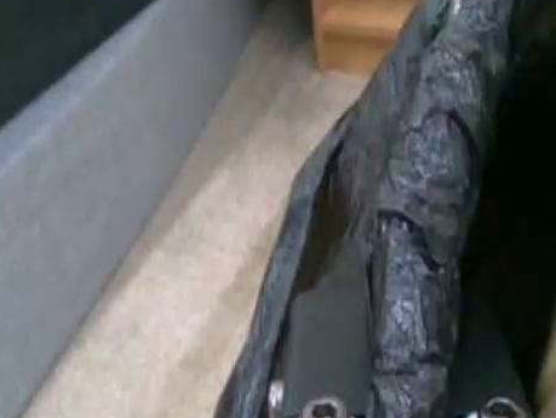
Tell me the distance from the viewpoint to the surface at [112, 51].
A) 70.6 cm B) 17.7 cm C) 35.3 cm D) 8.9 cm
A
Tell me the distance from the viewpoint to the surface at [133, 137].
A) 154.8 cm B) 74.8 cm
B
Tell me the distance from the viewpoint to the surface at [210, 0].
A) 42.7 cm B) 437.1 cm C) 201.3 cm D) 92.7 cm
D
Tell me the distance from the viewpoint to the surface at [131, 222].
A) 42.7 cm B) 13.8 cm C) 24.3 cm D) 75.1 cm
D
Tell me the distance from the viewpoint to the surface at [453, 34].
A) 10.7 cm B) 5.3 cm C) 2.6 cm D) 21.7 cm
A
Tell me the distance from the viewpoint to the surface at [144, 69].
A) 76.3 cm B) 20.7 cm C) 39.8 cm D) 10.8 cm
A
